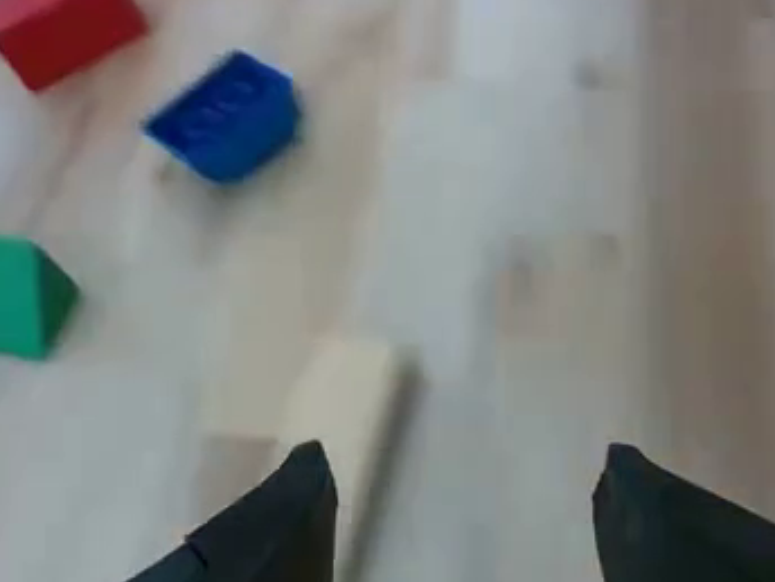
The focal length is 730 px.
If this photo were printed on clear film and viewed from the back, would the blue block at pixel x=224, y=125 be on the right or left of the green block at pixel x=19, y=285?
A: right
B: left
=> B: left
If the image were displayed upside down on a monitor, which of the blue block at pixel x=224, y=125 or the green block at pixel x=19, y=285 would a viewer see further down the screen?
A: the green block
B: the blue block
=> B: the blue block
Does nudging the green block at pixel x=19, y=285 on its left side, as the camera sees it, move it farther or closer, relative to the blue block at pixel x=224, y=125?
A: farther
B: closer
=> B: closer
